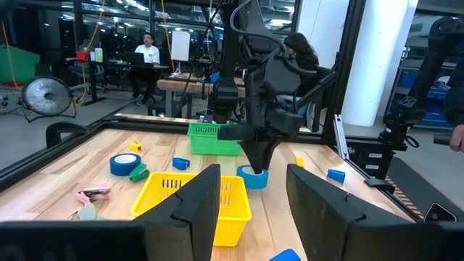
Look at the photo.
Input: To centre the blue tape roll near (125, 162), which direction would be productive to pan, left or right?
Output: left
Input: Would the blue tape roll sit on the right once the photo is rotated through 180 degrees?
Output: yes
